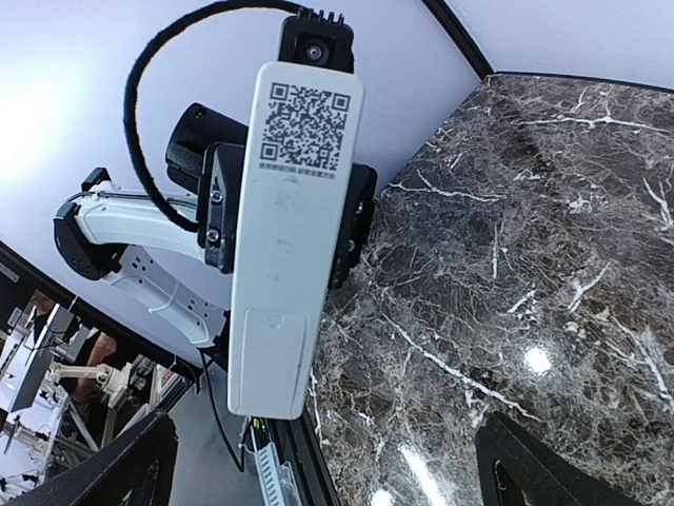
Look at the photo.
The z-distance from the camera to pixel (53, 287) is 634 mm.
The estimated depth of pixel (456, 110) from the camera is 694 mm.
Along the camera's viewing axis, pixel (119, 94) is 552 mm out.
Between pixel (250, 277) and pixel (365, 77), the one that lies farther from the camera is pixel (365, 77).
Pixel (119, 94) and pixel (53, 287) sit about 435 mm from each other.
